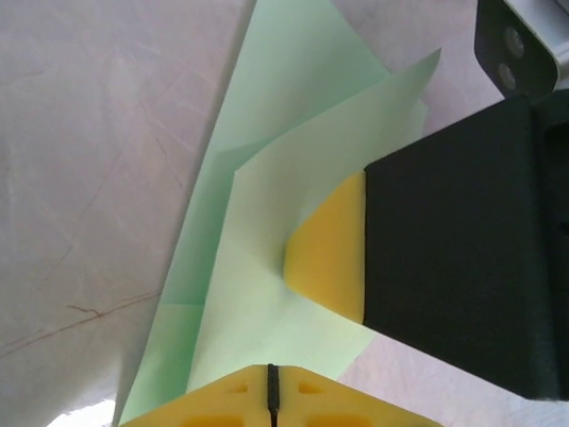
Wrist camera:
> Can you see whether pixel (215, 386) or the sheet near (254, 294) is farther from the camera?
sheet near (254, 294)
